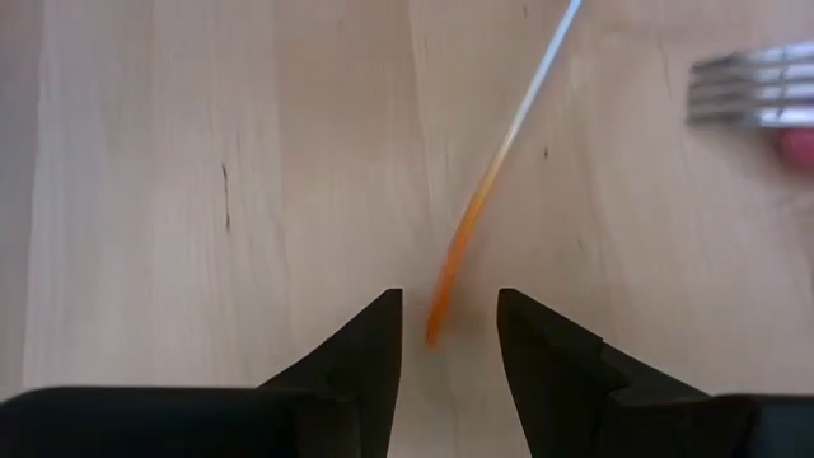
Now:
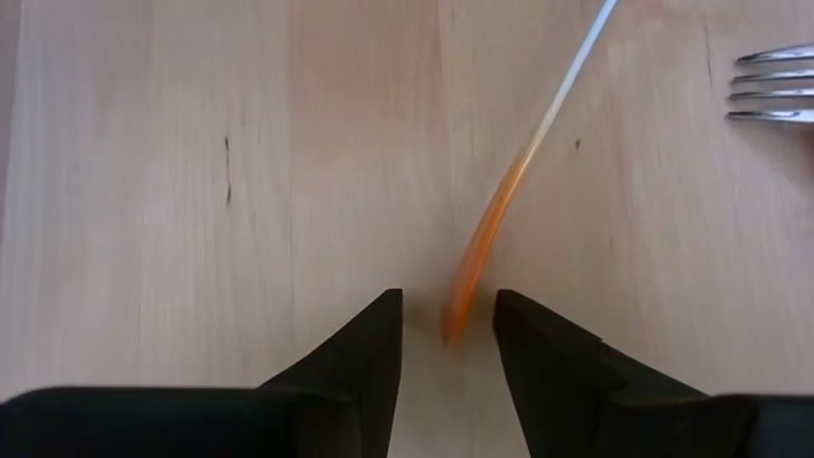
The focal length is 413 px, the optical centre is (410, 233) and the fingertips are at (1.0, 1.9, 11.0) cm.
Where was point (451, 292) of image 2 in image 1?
[434, 290]
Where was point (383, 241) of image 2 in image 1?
[368, 248]
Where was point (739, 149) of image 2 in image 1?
[699, 151]
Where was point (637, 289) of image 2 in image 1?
[609, 286]
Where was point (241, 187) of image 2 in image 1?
[238, 210]
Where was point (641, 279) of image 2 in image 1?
[612, 276]
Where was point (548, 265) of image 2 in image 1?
[522, 264]
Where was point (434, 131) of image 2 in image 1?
[411, 148]
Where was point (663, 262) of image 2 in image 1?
[632, 260]
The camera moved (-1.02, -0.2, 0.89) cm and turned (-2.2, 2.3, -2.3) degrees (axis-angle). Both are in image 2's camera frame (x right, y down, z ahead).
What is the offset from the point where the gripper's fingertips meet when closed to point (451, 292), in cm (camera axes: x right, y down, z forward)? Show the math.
Match in image 1: (434, 290)
Lens distortion: small
Corrected for the turn = (434, 290) rotated by (2.2, -2.3, 2.3) degrees = (415, 274)
Disparity in x = 415 - 451 = -36 px
Pixels from centre = 415 - 410 = 5 px
Depth = (focal length * move right - pixels from centre * move ahead) / disparity = (413 * (-1.02) - 5 * 0.89) / (-36) = (-421.26 - 4.45) / (-36) = -425.71 / (-36) = 11.8 cm
Right of the camera = (x - centre x) * depth / focal length = (451 - 410) * 11.8 / 413 = 1.2 cm
Down from the camera = (y - centre y) * depth / focal length = (292 - 233) * 11.8 / 413 = 1.7 cm
From the fingertips = (right, down, depth) - fingertips = (1.2, 1.7, 11.8) - (1.0, 1.9, 11.0) = (0.2, -0.2, 0.8) cm
Between the fingers? maybe
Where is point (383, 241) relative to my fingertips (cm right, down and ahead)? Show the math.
Match in image 1: (368, 248)
Lens distortion: small
Corrected for the turn = (368, 248) rotated by (2.2, -2.3, 2.3) degrees = (351, 230)
Disparity in x = 351 - 383 = -32 px
Pixels from centre = 351 - 410 = -59 px
Depth = (focal length * move right - pixels from centre * move ahead) / disparity = (413 * (-1.02) - (-59) * 0.89) / (-32) = (-421.26 - (-52.51)) / (-32) = -368.75 / (-32) = 11.5 cm
Right of the camera = (x - centre x) * depth / focal length = (383 - 410) * 11.5 / 413 = -0.8 cm
Down from the camera = (y - centre y) * depth / focal length = (241 - 233) * 11.5 / 413 = 0.2 cm
From the fingertips = (right, down, depth) - fingertips = (-0.8, 0.2, 11.5) - (1.0, 1.9, 11.0) = (-1.8, -1.7, 0.5) cm
Between the fingers? maybe
